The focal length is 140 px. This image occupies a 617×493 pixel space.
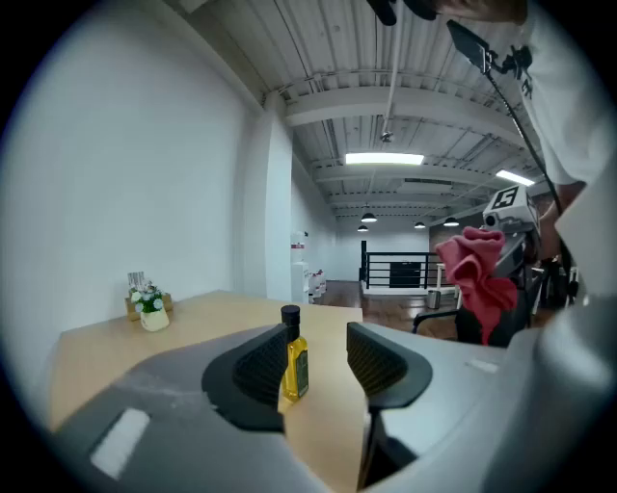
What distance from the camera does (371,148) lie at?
7.651ft

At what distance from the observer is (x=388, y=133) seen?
1.343 m

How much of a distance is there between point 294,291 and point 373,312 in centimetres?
129.8

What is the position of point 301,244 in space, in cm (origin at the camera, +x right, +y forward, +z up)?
(-14.6, 206.6, 6.2)

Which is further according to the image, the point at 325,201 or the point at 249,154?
the point at 325,201

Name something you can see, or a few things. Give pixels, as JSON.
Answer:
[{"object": "bottle", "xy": [295, 366]}]

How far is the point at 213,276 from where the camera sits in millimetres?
936

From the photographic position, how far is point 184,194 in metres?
0.707

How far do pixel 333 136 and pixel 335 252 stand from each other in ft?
11.287

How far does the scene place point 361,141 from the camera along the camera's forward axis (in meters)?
2.152

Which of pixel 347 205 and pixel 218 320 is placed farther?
pixel 347 205

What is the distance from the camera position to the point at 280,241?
1.431 m

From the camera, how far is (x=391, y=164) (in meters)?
2.657

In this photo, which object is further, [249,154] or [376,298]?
[376,298]

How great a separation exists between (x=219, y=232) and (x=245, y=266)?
0.383m

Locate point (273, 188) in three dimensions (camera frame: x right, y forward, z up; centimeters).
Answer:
(-36.1, 129.5, 57.1)

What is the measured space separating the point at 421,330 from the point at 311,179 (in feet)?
10.717

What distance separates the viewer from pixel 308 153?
8.548 ft
